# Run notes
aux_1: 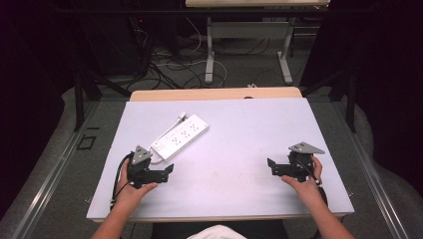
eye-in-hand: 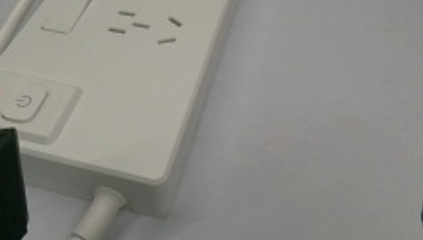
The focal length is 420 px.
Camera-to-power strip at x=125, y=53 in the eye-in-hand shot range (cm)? 18.1
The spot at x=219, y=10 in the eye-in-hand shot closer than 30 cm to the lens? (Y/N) Y
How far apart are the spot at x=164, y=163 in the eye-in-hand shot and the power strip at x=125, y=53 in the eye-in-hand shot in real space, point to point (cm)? 5.8
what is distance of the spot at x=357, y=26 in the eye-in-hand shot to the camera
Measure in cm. 23.9
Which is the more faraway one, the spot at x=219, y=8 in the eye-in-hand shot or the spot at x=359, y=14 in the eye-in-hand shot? spot at x=359, y=14 in the eye-in-hand shot
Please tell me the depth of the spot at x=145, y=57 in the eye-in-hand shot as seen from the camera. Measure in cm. 18.1
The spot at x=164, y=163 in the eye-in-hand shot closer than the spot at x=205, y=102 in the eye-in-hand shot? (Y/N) Y
